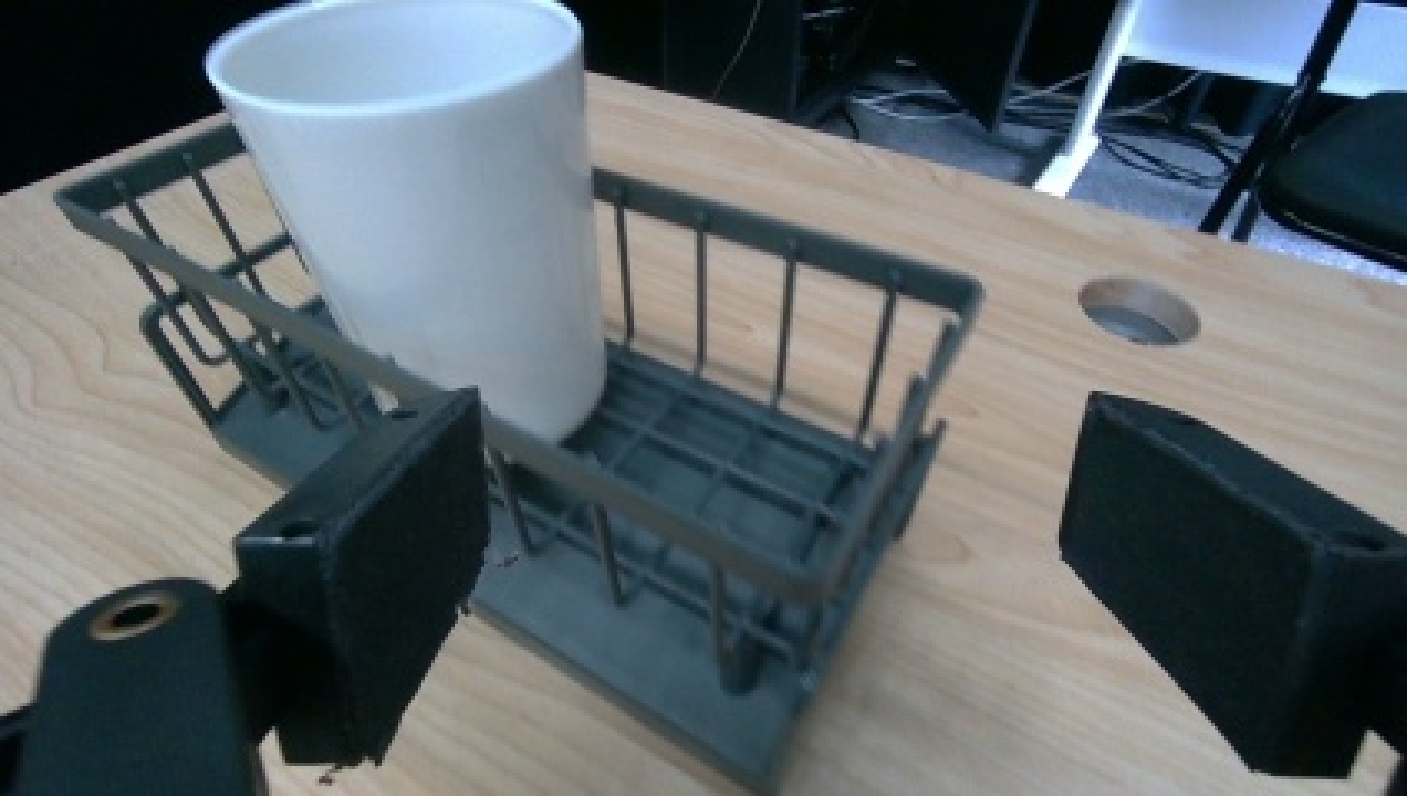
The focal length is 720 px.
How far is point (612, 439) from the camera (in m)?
0.215
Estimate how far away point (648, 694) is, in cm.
18.7
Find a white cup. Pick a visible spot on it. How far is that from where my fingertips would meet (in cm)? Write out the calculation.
Where the fingertips would meet: pixel (759, 439), depth ~ 11.2 cm
White cup: pixel (476, 270), depth ~ 15.0 cm
Ahead = object depth - fingertip depth = 15.0 - 11.2 = 3.8 cm
Right of the fingertips ~ -5.6 cm
Down from the fingertips ~ -3.3 cm
Distance = sqrt(ahead**2 + right**2 + down**2) = sqrt(3.8**2 + (-5.6)**2 + (-3.3)**2) = 7.5 cm
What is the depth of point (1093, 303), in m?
0.342
